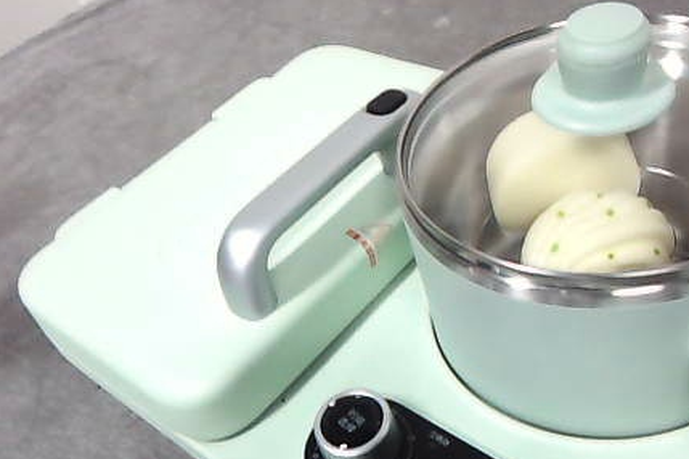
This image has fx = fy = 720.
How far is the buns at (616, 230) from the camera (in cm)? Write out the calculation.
Actual size ≈ 5.6 cm
Edge pixels: (527, 230), (673, 230)
Size in the image = 673 - 527 = 146 px
Depth = focal length · actual size / size in the image = 720 · 5.6 / 146 = 27.6 cm
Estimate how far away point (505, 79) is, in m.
0.321
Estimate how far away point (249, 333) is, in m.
0.318
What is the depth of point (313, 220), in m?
0.344
